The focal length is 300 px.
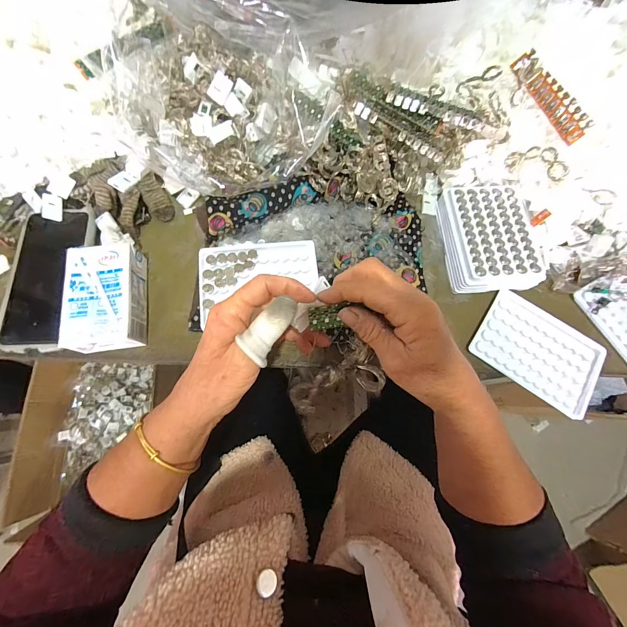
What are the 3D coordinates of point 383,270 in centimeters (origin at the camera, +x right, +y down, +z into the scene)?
(5.5, -3.3, 23.4)

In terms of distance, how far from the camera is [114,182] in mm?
342

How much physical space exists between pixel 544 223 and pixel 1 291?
24.91 inches

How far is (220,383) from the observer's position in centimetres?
21.5

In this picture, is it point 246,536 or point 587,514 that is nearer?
point 246,536

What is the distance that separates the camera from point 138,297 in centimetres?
32.6

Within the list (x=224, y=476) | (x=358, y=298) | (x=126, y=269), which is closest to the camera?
(x=358, y=298)

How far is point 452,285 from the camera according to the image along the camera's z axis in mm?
360

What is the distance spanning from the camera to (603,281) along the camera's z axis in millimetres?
361

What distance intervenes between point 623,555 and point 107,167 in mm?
1456

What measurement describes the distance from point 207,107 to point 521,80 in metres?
0.363

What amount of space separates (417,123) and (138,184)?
34.5 cm

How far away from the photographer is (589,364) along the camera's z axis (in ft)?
1.091

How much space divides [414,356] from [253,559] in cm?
19.8

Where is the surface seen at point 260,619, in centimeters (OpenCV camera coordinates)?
(-3.7, 21.3, 20.7)

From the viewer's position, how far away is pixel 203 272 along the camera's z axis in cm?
32.9

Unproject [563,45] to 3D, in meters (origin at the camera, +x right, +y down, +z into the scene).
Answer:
(0.306, -0.328, 0.364)

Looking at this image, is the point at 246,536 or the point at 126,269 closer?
the point at 246,536

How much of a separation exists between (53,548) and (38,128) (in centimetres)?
44.8

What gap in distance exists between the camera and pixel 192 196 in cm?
38.5

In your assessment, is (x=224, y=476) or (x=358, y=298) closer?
(x=358, y=298)

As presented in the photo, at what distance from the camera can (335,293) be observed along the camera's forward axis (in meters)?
0.235

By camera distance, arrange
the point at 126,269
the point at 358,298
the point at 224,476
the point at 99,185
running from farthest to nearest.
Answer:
the point at 224,476 > the point at 99,185 > the point at 126,269 > the point at 358,298
